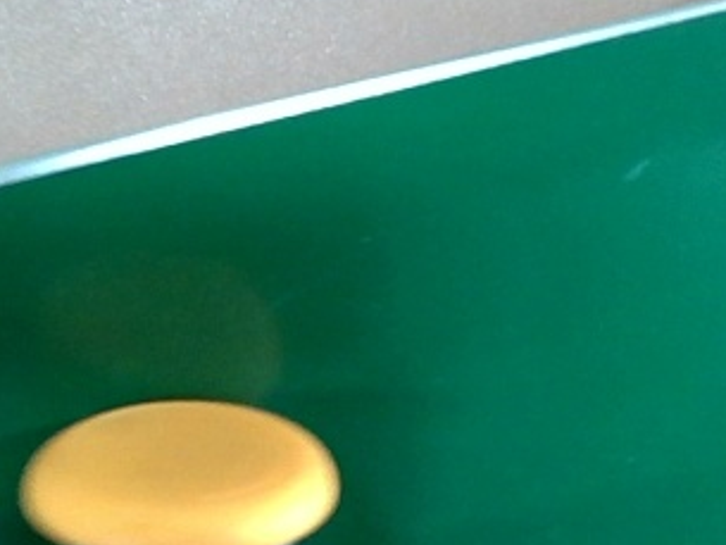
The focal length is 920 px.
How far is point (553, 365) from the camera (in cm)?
13.8
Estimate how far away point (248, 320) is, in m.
0.13
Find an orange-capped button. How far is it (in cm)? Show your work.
Location: (172, 491)
Edges: (22, 492), (336, 492)
Span in the image = 336 − 22 = 314 px
Physical span ≈ 3.9 cm
Distance = focal length × physical span / span in the image = 920 × 3.9 / 314 = 11.4 cm
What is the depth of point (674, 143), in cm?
13.2
